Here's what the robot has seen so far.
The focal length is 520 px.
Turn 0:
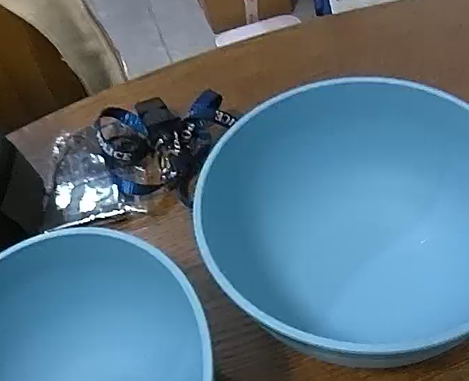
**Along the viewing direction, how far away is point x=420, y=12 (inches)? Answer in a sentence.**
It's 16.7 inches away.

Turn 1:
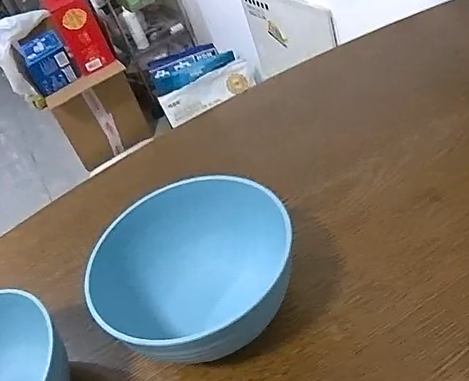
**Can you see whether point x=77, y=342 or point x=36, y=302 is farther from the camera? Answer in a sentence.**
Point x=77, y=342 is further away.

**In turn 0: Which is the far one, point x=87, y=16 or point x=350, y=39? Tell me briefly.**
Probably point x=87, y=16.

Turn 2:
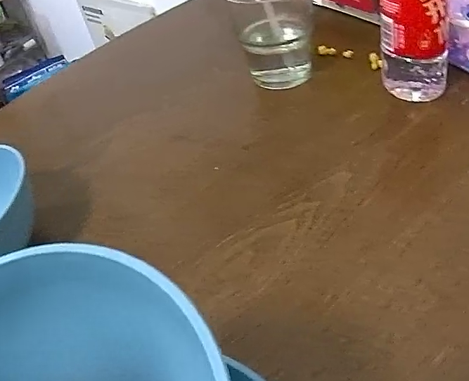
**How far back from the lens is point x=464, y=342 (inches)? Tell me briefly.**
Depth: 11.5 inches.

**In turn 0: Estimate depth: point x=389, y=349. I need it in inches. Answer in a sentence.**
The camera is 6.5 inches from point x=389, y=349.

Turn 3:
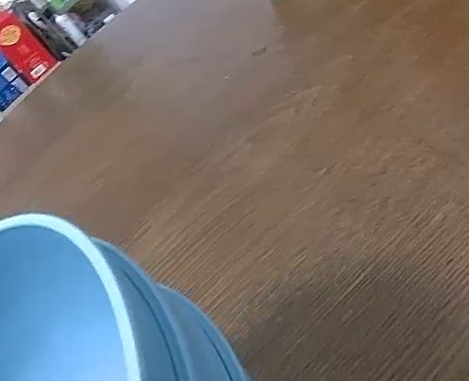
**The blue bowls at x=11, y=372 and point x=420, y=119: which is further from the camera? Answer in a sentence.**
Point x=420, y=119, it's more distant.

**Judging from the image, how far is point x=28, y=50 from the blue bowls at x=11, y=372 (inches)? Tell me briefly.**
74.1 inches

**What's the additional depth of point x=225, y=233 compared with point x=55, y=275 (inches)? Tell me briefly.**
6.7 inches behind.

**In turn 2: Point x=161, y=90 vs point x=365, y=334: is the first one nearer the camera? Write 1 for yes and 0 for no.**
0

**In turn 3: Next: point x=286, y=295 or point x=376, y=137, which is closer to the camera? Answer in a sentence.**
The nearer one is point x=286, y=295.

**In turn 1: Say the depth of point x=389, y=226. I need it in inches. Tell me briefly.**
Approximately 16.2 inches.

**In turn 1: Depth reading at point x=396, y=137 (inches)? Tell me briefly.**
19.4 inches, roughly.

